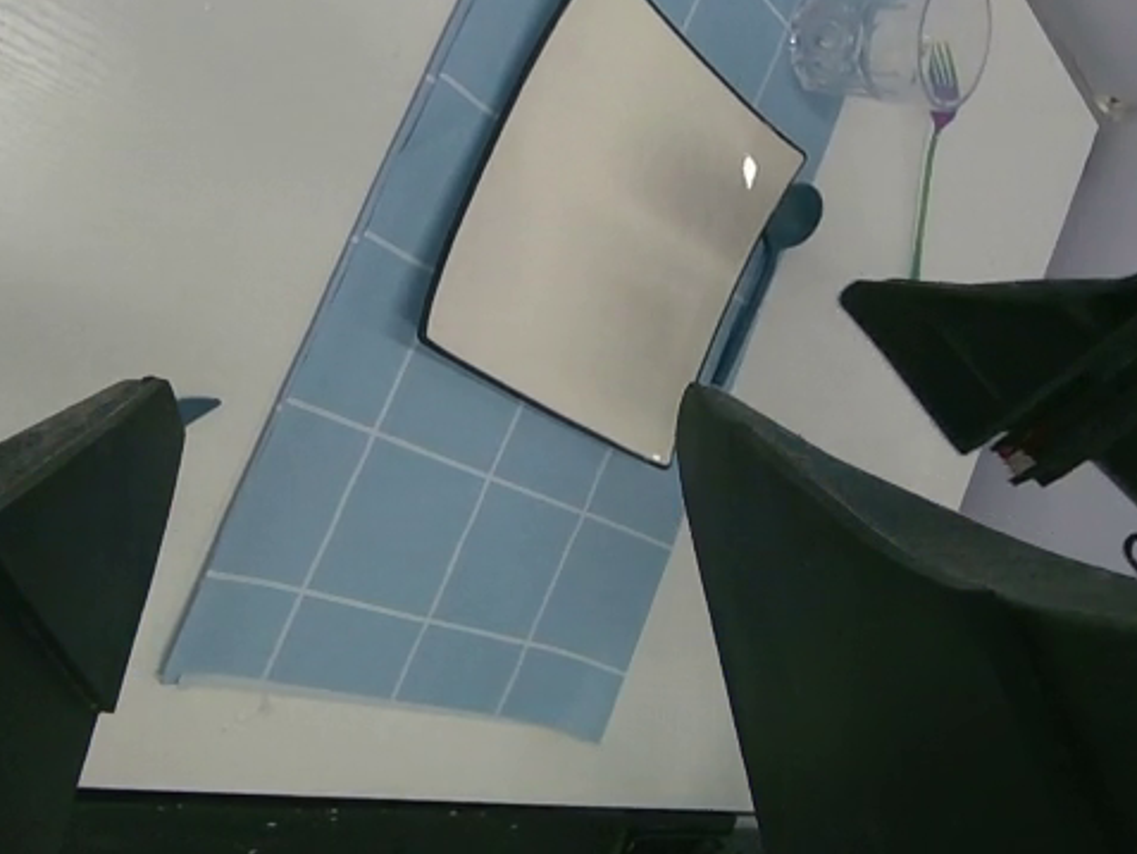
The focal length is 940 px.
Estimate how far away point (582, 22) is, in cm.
45.8
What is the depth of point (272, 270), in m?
0.402
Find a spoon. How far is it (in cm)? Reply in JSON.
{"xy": [794, 218], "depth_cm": 59.8}
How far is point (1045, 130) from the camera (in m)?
0.833
